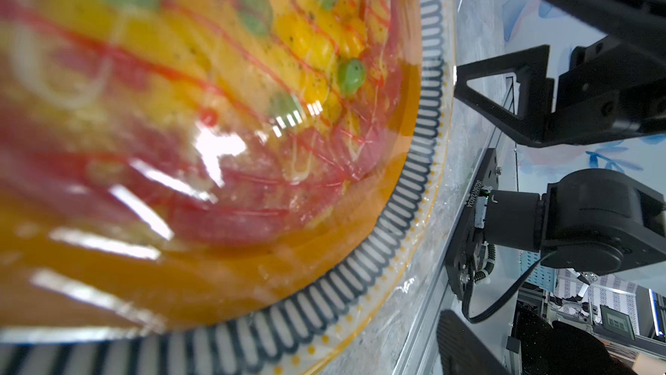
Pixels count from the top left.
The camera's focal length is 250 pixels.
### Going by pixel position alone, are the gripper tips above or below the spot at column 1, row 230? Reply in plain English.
In the image, the gripper tips are below the spot at column 1, row 230.

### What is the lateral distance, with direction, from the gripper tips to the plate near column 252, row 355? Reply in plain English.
Best guess: 31 mm left.

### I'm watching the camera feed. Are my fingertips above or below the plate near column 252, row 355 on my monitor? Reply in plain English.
The fingertips appear above the plate near column 252, row 355 in the photo.

